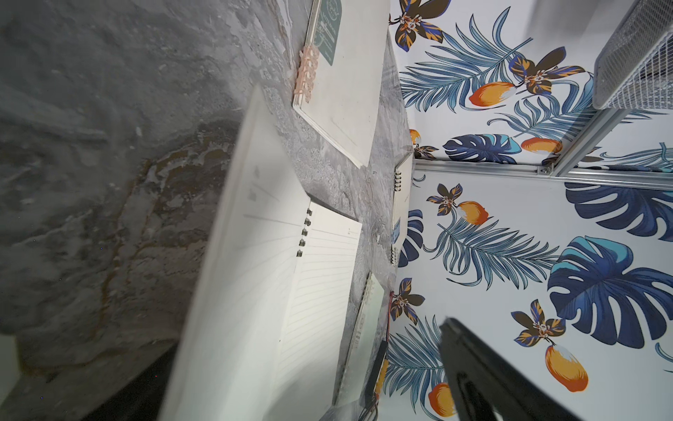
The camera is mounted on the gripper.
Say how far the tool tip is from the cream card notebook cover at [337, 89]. 23.6 centimetres
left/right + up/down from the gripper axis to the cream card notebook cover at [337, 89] 0.7 centimetres to the right, then 7.1 centimetres up
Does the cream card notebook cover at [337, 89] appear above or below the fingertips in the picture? above
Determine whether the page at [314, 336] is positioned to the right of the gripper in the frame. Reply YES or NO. NO
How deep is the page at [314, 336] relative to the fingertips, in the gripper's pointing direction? 12.3 centimetres
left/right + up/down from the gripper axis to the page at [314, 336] 2.1 centimetres to the left, then 18.2 centimetres down
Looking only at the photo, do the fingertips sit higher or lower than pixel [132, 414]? higher
